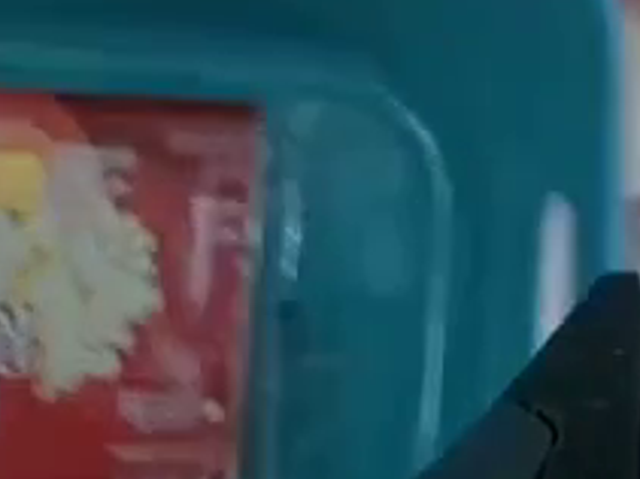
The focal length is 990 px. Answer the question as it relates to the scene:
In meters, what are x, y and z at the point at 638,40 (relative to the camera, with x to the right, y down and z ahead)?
(0.090, -0.056, 0.269)

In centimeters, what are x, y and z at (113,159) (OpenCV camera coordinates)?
(-4.8, -2.0, 25.6)

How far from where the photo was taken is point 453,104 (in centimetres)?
24.3

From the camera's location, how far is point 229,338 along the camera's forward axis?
0.820 feet

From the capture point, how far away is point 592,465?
6.4cm

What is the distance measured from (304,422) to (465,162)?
7.6 cm

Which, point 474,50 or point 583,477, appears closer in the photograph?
point 583,477

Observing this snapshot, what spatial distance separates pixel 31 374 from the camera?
0.251 meters

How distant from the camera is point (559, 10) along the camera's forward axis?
167mm

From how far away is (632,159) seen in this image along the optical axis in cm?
26.6

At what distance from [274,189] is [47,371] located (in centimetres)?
6.6

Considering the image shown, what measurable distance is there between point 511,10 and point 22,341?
0.454 feet

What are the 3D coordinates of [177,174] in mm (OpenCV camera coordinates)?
(-33, -16, 255)

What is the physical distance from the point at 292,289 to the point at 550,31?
0.358 ft

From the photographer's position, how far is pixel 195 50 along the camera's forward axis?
0.864 ft

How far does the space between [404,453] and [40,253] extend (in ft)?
0.325

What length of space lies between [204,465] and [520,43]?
125mm

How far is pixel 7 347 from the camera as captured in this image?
25.2 cm

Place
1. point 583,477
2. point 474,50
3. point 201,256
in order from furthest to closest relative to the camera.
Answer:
1. point 201,256
2. point 474,50
3. point 583,477

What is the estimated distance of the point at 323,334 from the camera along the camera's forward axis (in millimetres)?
259

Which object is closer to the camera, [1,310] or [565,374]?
[565,374]

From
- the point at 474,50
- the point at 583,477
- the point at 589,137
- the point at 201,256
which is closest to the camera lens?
the point at 583,477

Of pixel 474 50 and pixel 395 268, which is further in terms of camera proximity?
pixel 395 268
